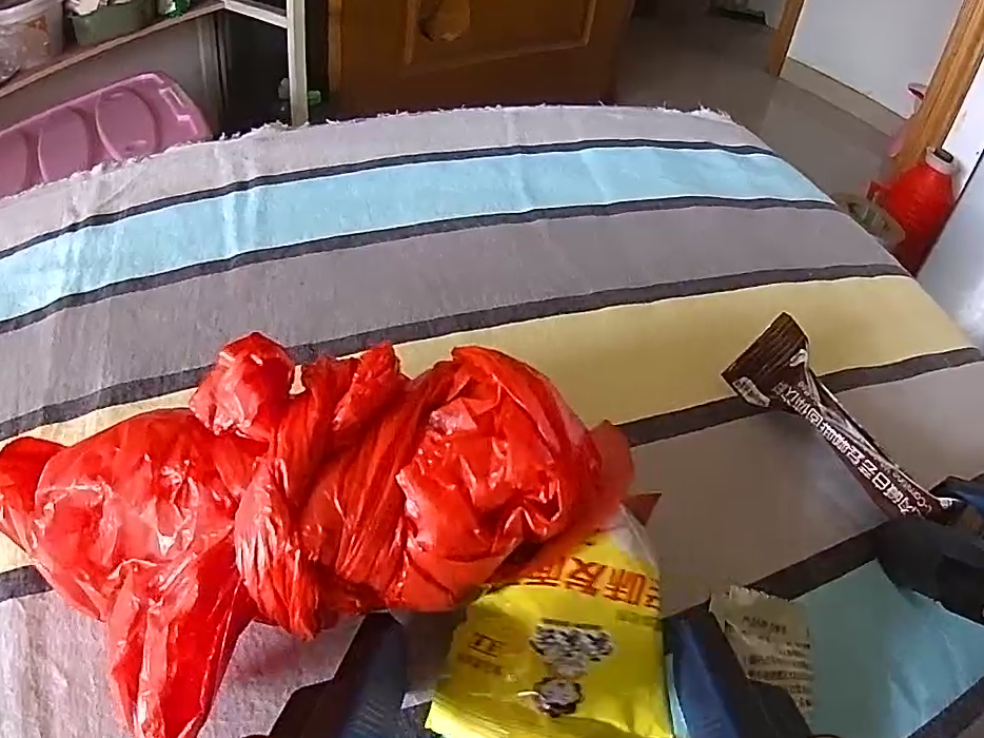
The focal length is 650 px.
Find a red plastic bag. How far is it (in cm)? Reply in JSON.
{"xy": [368, 489], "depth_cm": 9.4}
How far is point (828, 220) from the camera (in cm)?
26.4
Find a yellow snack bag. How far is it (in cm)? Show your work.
Location: (549, 685)
Edges: (444, 673), (662, 648)
Apparent span = √((662 − 444)² + (673 − 648)²) = 219 px
Actual span ≈ 3.8 cm
Distance from the camera = focal length × actual span / apparent span = 650 × 3.8 / 219 = 11.3 cm
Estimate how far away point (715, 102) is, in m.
1.742
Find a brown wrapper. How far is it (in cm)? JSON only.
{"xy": [771, 375], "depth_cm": 17.1}
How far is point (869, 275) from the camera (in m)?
0.241
